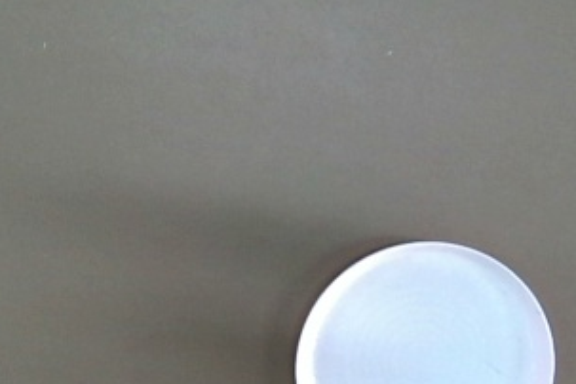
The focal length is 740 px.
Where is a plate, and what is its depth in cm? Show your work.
Pixel: (424, 356)
Edge pixels: (297, 365), (554, 365)
Apparent size = 554 - 297 = 257 px
Actual size ~ 18.5 cm
Distance = focal length * actual size / apparent size = 740 * 18.5 / 257 = 53.3 cm
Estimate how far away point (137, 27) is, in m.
0.511
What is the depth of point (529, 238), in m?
0.531
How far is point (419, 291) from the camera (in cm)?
52.6
